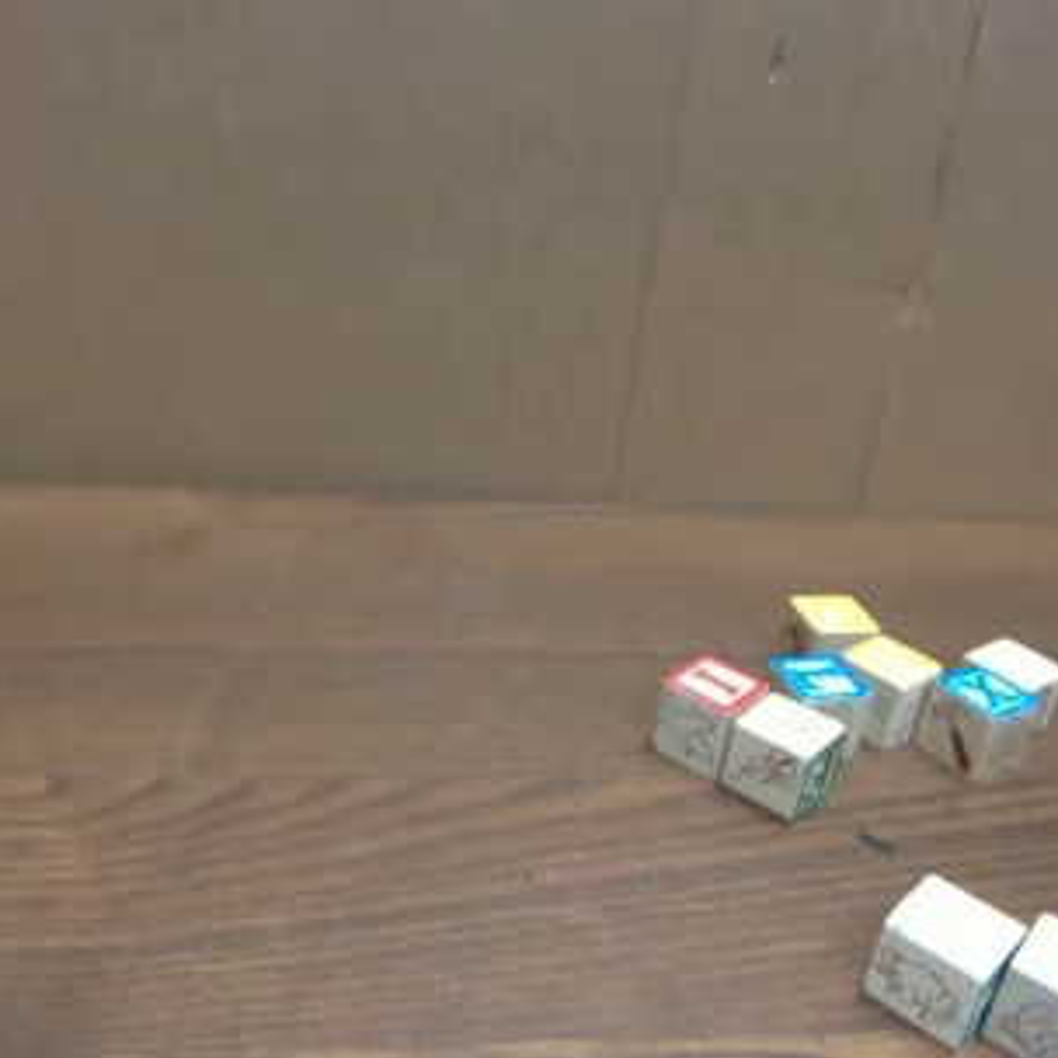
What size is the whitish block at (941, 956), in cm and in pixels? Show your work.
True span ≈ 3.9 cm
Endpoints: (907, 1019), (973, 900)
Span in pixels = sqrt((973 - 907)^2 + (1019 - 900)^2) = 136 px
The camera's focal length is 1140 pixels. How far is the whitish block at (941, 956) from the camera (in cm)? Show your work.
Depth = focal length * true span / span in pixels = 1140 * 3.9 / 136 = 32.7 cm
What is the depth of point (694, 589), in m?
0.552
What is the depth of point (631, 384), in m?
0.609
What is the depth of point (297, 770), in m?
0.402
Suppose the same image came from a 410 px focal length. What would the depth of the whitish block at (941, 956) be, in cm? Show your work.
Depth = focal length * true span / span in pixels = 410 * 3.9 / 136 = 11.8 cm
